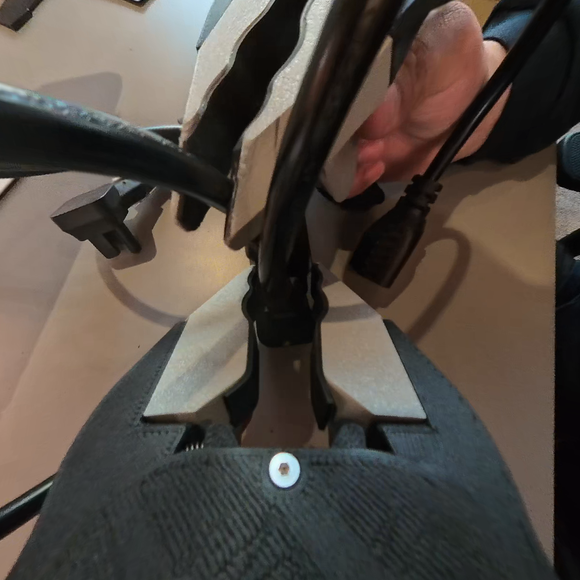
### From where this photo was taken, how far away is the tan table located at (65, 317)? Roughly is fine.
Approximately 171mm

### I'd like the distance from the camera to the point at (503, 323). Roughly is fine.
Approximately 177mm

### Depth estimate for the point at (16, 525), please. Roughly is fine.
Approximately 80mm

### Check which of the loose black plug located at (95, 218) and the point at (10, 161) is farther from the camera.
The loose black plug located at (95, 218)

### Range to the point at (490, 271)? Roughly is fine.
Approximately 186mm

